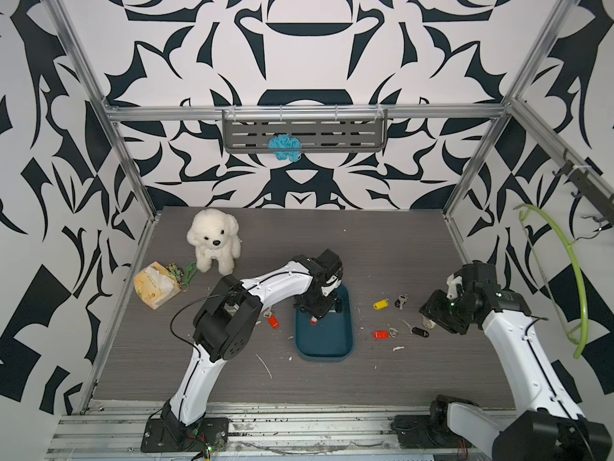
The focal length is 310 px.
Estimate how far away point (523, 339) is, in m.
0.495
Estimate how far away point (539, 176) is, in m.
0.838
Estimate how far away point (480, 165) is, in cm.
107.9
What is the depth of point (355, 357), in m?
0.864
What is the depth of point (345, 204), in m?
1.256
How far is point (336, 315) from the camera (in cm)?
95.1
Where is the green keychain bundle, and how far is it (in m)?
(183, 276), 1.033 m
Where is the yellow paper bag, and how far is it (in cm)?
(156, 284), 95.9 cm
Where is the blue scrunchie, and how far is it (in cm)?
(285, 147), 92.3 cm
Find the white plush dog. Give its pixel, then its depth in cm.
(213, 234), 92.1 cm
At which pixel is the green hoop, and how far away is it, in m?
(549, 217), 0.759 m
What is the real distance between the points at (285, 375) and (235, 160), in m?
0.709
